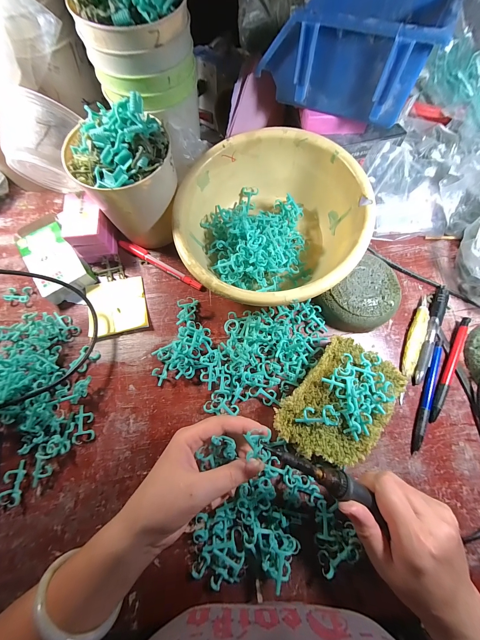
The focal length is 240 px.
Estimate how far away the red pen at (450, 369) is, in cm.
30.3
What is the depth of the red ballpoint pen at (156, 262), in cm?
35.0
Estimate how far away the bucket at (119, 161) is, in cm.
30.2
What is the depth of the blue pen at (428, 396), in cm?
29.4
